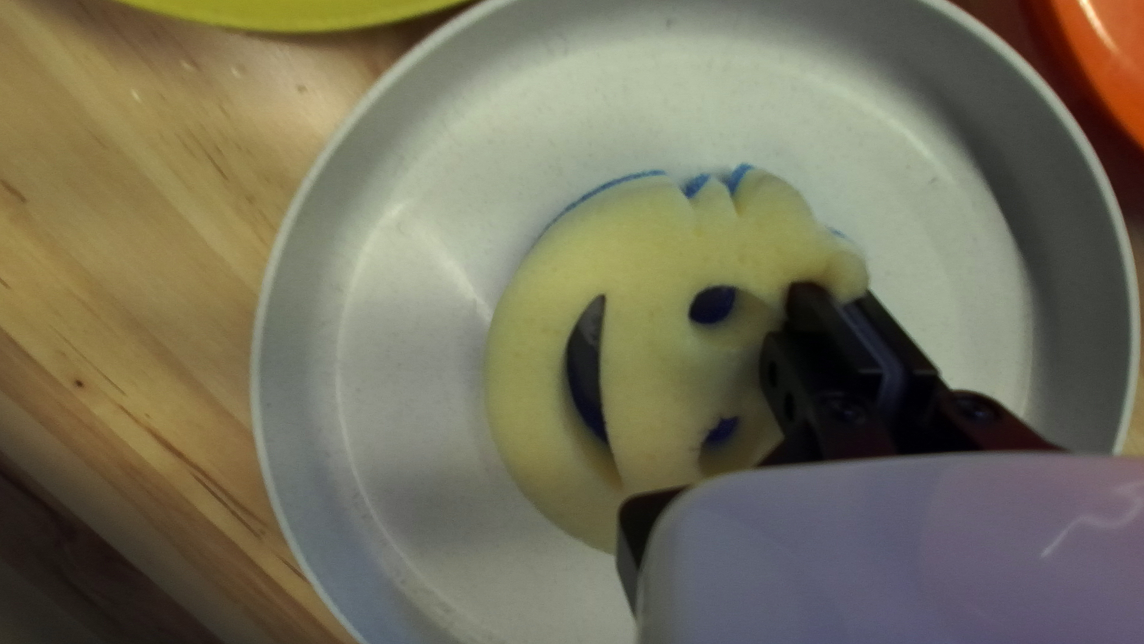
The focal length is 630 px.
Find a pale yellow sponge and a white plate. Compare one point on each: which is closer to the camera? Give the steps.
Pale yellow sponge: pixel (645, 244), depth: about 15.2 cm
White plate: pixel (864, 95), depth: about 17.3 cm
Depths: 15.2 < 17.3
Closer to the camera: pale yellow sponge
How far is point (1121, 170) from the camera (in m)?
0.183
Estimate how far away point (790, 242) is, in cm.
14.8
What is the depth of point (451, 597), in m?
0.226
